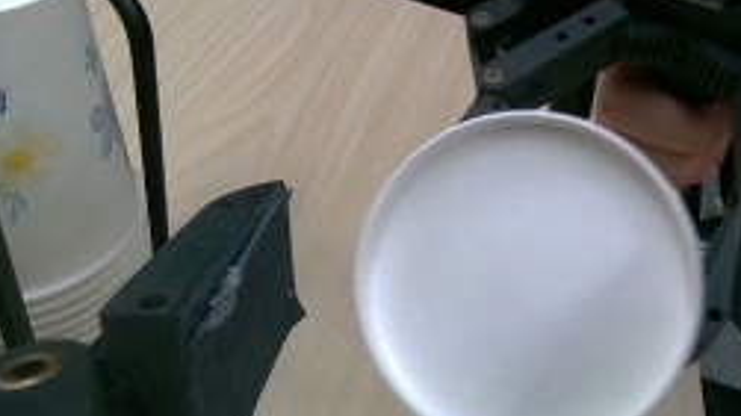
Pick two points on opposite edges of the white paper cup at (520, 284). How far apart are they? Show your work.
True size ≈ 5.2 cm
Opposite edges: (358, 284), (701, 284)
Size in pixels = 701 - 358 = 343 px
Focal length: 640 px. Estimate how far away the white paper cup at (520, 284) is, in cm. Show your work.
Distance = focal length * true size / size in pixels = 640 * 5.2 / 343 = 9.7 cm
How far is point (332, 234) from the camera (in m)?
0.300
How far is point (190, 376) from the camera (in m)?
0.063
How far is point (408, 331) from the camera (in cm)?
10.0
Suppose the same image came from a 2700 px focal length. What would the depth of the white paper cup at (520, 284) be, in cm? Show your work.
Distance = focal length * true size / size in pixels = 2700 * 5.2 / 343 = 40.9 cm
